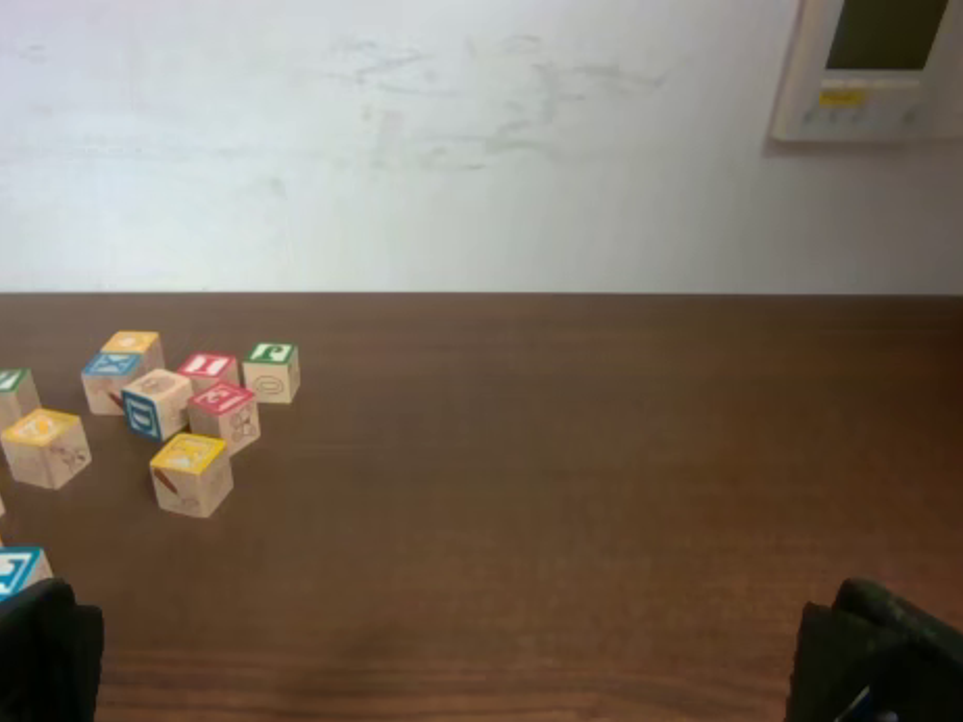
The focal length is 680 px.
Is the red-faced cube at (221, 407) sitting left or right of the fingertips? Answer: Left
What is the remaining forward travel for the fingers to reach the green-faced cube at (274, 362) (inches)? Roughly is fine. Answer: Roughly 13 in
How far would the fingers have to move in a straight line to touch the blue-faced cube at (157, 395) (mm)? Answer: Roughly 348 mm
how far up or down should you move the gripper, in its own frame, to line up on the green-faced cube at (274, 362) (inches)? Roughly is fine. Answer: 4 in down
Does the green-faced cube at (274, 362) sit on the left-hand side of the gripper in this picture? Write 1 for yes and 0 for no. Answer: 1
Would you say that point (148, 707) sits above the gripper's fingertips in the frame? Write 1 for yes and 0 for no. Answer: 0
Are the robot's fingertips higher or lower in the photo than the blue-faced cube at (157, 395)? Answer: Lower
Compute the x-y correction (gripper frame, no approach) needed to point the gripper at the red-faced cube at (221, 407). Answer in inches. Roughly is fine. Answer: 4 in left, 4 in down
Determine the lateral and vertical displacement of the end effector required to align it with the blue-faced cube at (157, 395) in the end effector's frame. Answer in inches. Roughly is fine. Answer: 6 in left, 4 in down
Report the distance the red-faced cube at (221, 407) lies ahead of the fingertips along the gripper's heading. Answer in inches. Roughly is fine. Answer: Roughly 11 in
